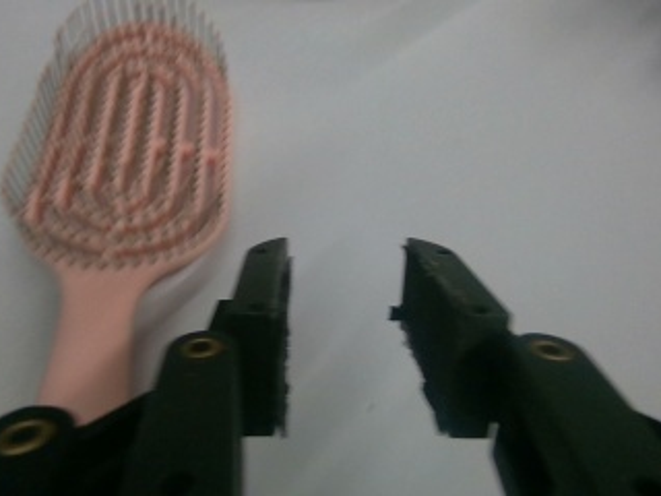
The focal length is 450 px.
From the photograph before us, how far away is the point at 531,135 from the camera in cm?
23.7

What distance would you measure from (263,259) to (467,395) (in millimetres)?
49

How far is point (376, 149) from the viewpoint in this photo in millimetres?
210

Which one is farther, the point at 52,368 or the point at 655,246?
the point at 655,246

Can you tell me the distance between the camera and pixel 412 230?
0.192m

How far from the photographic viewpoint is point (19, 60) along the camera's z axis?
0.193 metres

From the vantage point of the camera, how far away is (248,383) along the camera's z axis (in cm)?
7.8

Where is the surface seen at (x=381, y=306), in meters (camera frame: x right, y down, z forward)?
(0.019, 0.022, 0.172)

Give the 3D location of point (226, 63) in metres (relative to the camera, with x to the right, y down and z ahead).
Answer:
(-0.052, -0.091, 0.218)

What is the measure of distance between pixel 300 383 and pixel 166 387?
96 mm

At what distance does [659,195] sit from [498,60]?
111 millimetres

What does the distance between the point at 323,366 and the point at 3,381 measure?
0.102 metres

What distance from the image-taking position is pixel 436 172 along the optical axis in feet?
0.692

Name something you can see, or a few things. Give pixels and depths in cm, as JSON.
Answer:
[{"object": "pink brush", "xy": [124, 166], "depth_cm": 16.2}]

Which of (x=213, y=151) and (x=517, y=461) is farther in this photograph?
(x=213, y=151)

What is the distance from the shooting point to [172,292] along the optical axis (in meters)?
0.158

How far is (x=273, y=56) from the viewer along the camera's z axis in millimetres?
227

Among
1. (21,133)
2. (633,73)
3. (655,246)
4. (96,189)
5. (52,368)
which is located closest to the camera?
(52,368)
